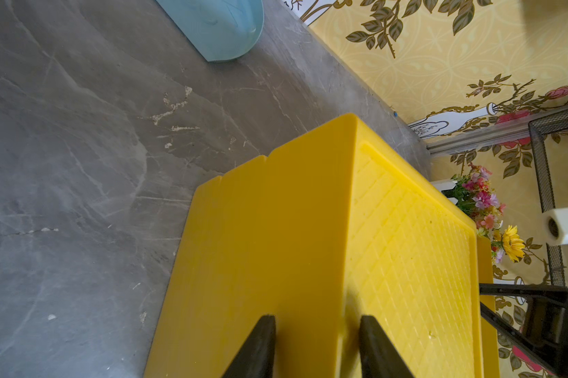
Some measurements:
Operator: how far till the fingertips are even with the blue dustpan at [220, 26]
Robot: 29.3 centimetres.
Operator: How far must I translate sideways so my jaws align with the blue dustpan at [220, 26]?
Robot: 11.7 centimetres to the left.
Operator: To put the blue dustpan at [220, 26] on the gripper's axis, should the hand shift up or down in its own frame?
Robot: Up.
